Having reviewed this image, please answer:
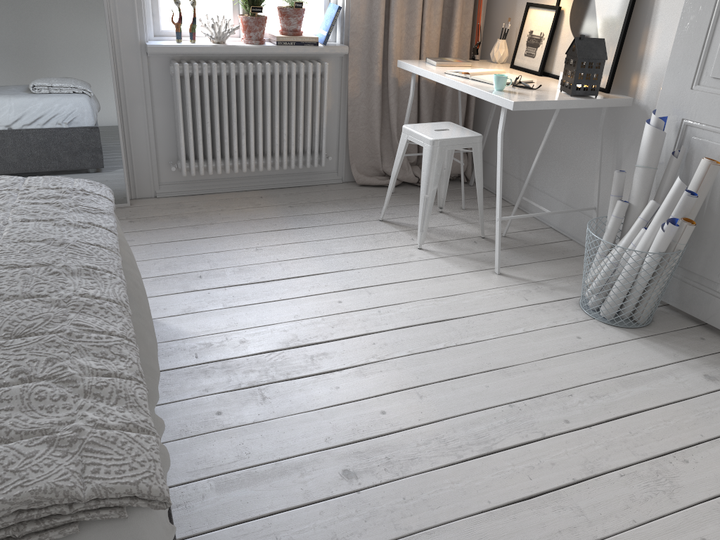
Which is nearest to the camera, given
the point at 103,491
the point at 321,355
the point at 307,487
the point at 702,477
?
the point at 103,491

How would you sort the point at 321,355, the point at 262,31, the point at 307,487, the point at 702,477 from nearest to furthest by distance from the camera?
the point at 307,487
the point at 702,477
the point at 321,355
the point at 262,31

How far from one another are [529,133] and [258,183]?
159 centimetres

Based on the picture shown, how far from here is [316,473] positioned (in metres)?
1.70

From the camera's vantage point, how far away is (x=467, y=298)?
2.64m

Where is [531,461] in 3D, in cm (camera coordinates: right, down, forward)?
(49, 56, 179)

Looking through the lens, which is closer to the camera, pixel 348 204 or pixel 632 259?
pixel 632 259

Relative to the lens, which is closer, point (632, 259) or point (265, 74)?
point (632, 259)

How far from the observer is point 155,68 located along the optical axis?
324 centimetres

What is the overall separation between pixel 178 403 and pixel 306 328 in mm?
585

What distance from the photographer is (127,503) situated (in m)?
0.89

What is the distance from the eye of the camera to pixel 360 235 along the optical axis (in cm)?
318

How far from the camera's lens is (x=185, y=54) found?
3.23 metres

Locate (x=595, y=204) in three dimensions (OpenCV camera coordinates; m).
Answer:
(1.14, -0.30, 3.01)

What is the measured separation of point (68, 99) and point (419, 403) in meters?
2.32

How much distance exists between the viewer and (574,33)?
3.01m

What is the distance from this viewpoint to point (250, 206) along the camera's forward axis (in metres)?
3.45

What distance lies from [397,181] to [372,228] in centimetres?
71

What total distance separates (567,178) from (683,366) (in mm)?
1312

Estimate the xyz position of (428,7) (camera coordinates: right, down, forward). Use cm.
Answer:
(39, -147, 351)

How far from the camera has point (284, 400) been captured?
6.48 feet

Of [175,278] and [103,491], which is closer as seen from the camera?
[103,491]

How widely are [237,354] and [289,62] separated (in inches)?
74.3
